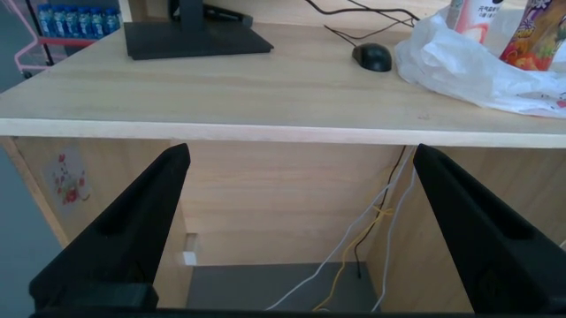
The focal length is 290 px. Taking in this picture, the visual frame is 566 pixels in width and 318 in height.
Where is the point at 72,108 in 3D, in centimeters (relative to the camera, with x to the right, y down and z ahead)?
(-21.0, -5.9, 28.2)

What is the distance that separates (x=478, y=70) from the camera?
0.314 meters

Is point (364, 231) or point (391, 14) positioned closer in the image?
point (391, 14)

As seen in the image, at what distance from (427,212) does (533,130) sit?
546 millimetres

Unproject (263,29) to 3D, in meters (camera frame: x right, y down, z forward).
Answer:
(-0.045, -0.290, 0.607)

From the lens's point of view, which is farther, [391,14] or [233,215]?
[233,215]

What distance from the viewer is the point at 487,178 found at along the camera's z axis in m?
0.630

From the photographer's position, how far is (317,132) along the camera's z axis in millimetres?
281

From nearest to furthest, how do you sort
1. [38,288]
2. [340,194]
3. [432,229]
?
1. [38,288]
2. [432,229]
3. [340,194]

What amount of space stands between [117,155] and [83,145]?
3.16 inches

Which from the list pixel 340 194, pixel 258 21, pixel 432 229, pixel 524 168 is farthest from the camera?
pixel 340 194

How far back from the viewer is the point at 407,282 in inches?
36.81

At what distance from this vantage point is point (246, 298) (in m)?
1.095

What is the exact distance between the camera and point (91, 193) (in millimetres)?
465

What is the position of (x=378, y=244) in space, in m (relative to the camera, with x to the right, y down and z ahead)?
(0.351, 0.292, 1.106)

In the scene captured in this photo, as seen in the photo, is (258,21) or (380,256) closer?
(258,21)

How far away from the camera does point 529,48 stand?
0.386 m

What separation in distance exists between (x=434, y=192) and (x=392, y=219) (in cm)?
94.6

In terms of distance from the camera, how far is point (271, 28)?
0.613 meters

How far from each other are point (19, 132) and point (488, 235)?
0.358 meters

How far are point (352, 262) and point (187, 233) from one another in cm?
67.4

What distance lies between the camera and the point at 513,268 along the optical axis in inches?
2.97

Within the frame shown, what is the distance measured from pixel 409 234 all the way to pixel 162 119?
847 mm
